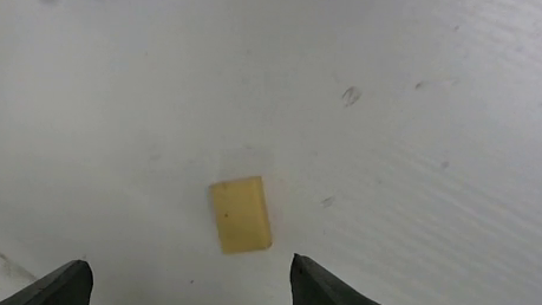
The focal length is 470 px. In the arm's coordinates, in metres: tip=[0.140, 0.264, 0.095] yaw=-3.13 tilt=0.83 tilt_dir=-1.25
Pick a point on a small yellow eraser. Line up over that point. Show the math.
Small yellow eraser: pixel (240, 203)
Going straight down, the gripper lands at: (241, 238)
Offset right in the picture ≈ 0.000 m
Offset up in the picture ≈ 0.015 m
Picture right, in the arm's axes = (cos(yaw), sin(yaw)) = (cos(-3.13), sin(-3.13)) = (-1.000, -0.012)
Picture up, in the arm's axes = (-sin(yaw), cos(yaw)) = (0.012, -1.000)
Move = offset right · picture right + offset up · picture up = 0.000 · (-1.000, -0.012) + 0.015 · (0.012, -1.000) = (0.000, -0.015) m
Goal = tip + move = (0.140, 0.264) + (0.000, -0.015) = (0.140, 0.249) m
Distance to move = √(0.000² + (-0.015)²) = 0.015 m
Already lined up (within 0.02 m)? 0.015 < 0.02, so yes
